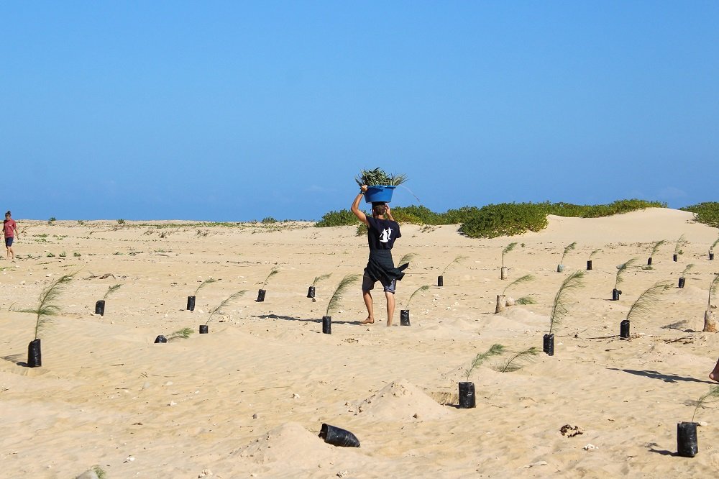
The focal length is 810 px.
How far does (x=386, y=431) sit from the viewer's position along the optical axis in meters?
6.41

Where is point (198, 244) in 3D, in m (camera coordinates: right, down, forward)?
(-6.84, 0.20, 34.22)

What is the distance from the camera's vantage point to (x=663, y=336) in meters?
10.6

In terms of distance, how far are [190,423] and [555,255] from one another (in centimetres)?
2035

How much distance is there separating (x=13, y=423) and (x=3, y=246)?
26364 mm

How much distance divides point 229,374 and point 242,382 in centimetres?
39

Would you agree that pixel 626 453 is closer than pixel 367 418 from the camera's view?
Yes

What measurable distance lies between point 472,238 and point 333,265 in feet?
35.1

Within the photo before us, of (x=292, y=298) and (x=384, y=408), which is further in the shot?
(x=292, y=298)

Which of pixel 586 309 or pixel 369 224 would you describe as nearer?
pixel 369 224

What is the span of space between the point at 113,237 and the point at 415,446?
36440mm

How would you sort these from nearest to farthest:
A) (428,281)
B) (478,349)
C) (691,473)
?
(691,473) < (478,349) < (428,281)

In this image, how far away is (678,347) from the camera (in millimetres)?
9844

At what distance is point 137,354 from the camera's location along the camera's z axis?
942 cm

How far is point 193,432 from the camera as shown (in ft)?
21.5

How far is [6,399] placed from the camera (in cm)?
766

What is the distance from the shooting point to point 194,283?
1791cm

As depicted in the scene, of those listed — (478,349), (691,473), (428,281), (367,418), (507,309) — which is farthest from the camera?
(428,281)

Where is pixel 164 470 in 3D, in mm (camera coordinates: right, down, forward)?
(-1337, 1583, 5531)

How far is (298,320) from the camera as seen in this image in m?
12.6

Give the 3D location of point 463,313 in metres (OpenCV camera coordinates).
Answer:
(1.70, 1.21, 13.22)

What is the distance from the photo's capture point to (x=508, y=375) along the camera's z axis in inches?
326

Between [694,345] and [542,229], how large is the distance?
77.7ft
